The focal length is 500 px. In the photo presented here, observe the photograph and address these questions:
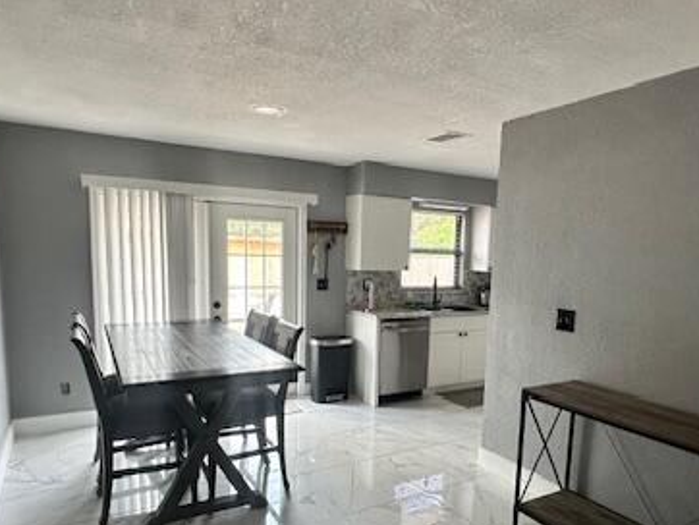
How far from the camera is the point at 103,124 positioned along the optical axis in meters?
3.66

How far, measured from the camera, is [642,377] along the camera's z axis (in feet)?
7.45

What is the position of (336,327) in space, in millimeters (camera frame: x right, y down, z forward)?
(-108, 680, 4988)

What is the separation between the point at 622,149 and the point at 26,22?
8.43 ft

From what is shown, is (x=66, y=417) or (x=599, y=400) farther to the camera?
(x=66, y=417)

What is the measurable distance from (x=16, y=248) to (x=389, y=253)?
2981 millimetres

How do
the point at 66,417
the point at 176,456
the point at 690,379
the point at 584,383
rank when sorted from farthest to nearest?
the point at 66,417 > the point at 176,456 > the point at 584,383 > the point at 690,379

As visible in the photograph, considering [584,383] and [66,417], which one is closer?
[584,383]

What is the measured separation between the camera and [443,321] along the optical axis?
4.85 meters

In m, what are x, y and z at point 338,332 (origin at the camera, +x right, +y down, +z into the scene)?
(-0.09, 0.74, 5.00)

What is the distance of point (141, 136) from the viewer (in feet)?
13.1

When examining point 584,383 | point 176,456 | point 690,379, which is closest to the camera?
point 690,379

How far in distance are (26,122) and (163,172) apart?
0.91 m

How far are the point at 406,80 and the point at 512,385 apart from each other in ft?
6.01

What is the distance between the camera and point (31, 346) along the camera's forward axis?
149 inches

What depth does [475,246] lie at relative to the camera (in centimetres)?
572

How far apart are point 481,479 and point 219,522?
1.59 m

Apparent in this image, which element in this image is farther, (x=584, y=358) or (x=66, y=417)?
(x=66, y=417)

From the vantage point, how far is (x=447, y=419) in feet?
13.8

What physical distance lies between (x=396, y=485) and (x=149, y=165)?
303 cm

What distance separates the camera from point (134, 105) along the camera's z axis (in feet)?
10.2

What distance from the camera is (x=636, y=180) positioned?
2.37 meters

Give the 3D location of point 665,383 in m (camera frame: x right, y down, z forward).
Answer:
(1.45, 0.56, 2.17)
